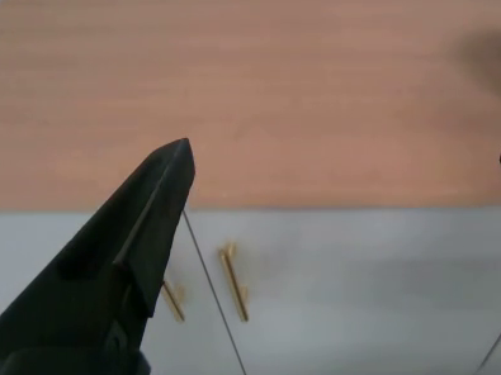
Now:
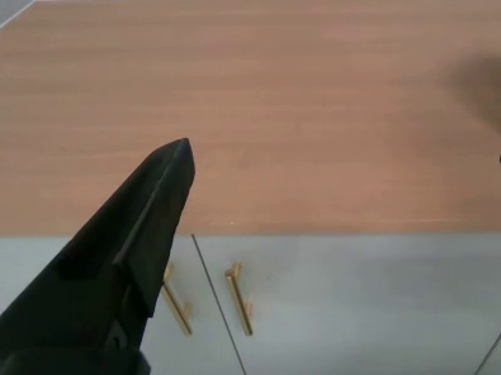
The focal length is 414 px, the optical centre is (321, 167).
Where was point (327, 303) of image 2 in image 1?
[327, 287]
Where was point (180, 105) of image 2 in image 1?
[173, 80]
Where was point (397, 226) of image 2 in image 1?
[402, 199]
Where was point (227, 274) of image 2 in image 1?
[221, 253]
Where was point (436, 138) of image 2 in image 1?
[443, 112]
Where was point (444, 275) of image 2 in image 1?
[451, 256]
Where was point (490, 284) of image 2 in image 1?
[499, 266]
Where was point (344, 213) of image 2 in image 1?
[345, 186]
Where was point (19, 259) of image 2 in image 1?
[0, 236]
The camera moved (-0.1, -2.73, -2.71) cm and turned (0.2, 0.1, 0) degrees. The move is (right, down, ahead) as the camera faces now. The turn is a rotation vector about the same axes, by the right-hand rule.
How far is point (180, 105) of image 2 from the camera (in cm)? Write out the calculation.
In image 1: (173, 80)
Lens distortion: small
Without the rotation = (173, 80) rotated by (-0.2, -0.1, 0) degrees = (172, 81)
Shift in y = 81 − 105 = -24 px
Pixels from centre = 81 − 167 = -86 px
Depth = (focal length × move down − pixels from centre × move ahead) / shift = (414 × (-2.73) − (-86) × (-2.71)) / (-24) = (-1130.22 − 233.06) / (-24) = -1363.28 / (-24) = 56.8 cm
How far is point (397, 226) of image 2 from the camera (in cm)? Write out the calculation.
In image 1: (402, 199)
Lens distortion: small
Without the rotation = (402, 199) rotated by (-0.2, -0.1, 0) degrees = (401, 200)
Shift in y = 200 − 226 = -26 px
Pixels from centre = 200 − 167 = 33 px
Depth = (focal length × move down − pixels from centre × move ahead) / shift = (414 × (-2.73) − 33 × (-2.71)) / (-26) = (-1130.22 − (-89.43)) / (-26) = -1040.79 / (-26) = 40.0 cm
